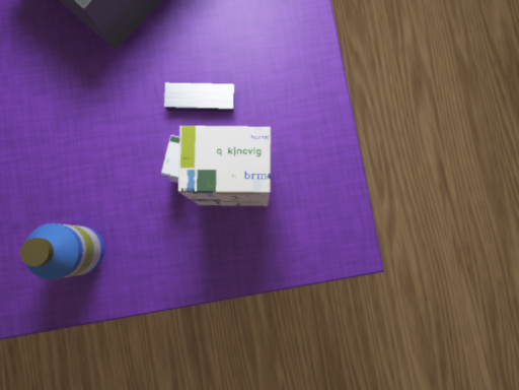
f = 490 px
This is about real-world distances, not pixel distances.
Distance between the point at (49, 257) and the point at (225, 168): 8.4 inches
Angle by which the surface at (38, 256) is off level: 0°
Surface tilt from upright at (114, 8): 0°
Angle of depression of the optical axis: 84°
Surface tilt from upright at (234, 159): 90°
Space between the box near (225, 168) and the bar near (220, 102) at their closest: 2.4 inches
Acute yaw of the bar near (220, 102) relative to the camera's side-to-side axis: 1°
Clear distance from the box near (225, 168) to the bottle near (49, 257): 5.4 inches
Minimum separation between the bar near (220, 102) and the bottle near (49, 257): 7.4 inches
